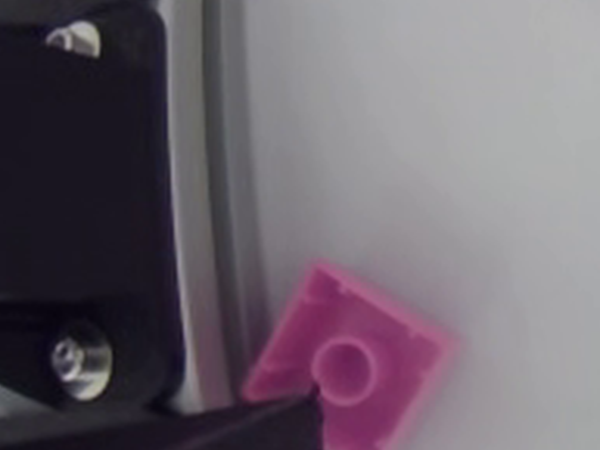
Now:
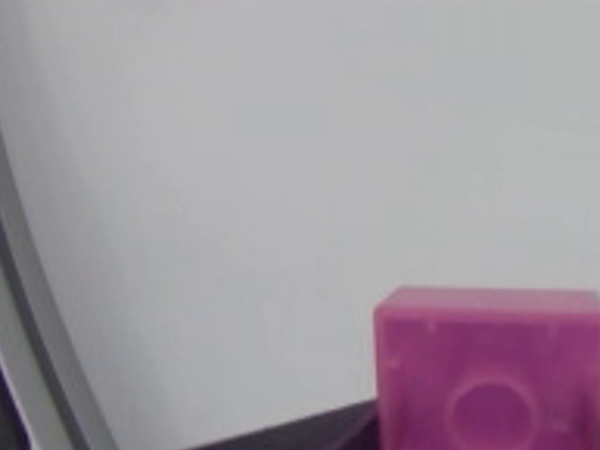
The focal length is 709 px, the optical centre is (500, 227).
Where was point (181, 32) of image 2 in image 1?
[580, 46]
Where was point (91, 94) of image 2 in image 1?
[415, 79]
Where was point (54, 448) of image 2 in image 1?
out of view
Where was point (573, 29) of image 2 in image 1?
out of view
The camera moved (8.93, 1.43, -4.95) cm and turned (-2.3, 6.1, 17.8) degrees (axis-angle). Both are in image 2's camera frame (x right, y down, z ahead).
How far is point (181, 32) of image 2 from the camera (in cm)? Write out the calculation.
Match in image 1: (580, 46)
Lens distortion: too large to triangulate
Depth ≈ 20.4 cm
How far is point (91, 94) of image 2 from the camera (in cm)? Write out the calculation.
Match in image 1: (415, 79)
Lens distortion: too large to triangulate
Depth ≈ 20.4 cm
